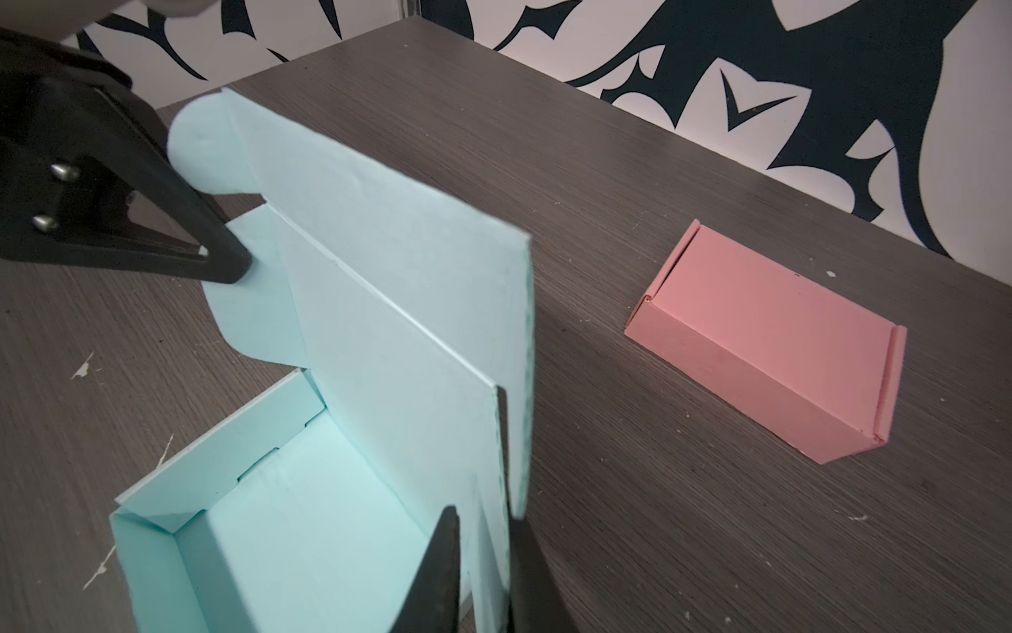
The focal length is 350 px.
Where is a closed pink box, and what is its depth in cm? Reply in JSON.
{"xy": [768, 349], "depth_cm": 23.4}
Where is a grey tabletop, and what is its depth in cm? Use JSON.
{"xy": [603, 165], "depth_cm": 42.6}
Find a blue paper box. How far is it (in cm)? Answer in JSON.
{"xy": [383, 308], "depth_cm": 10.3}
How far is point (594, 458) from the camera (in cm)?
23.5
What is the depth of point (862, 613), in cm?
19.4
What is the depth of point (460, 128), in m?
0.462
